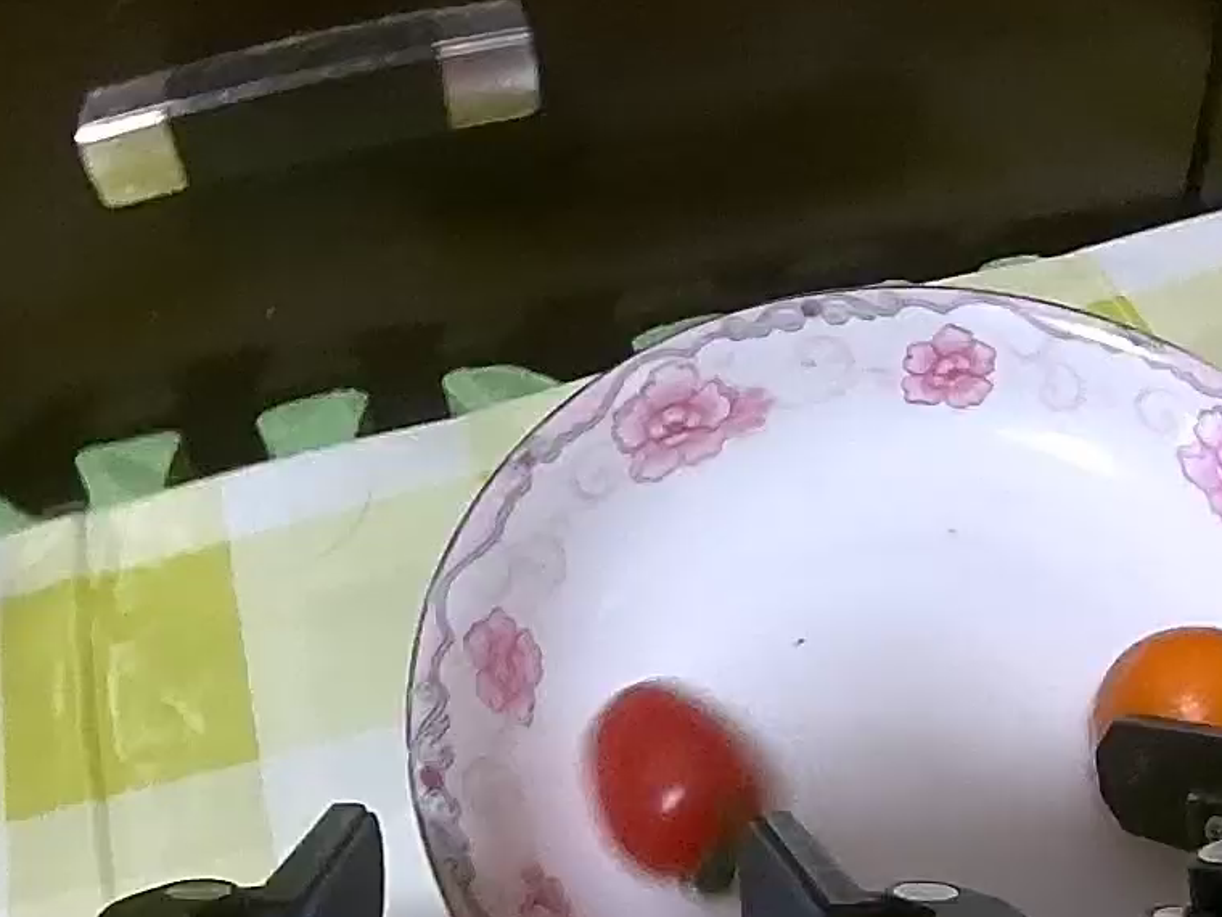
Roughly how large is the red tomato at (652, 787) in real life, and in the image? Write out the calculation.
Real size: about 2.5 cm
Opposite edges: (609, 831), (719, 721)
Size in the image = sqrt((719 - 609)^2 + (831 - 721)^2) = 156 px
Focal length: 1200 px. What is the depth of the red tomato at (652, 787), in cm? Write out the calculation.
Depth = focal length * real size / size in the image = 1200 * 2.5 / 156 = 19.2 cm
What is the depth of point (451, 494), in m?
0.26
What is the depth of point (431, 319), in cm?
27.8
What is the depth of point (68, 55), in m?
0.21
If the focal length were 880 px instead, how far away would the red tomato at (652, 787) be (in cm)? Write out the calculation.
Depth = focal length * real size / size in the image = 880 * 2.5 / 156 = 14.1 cm
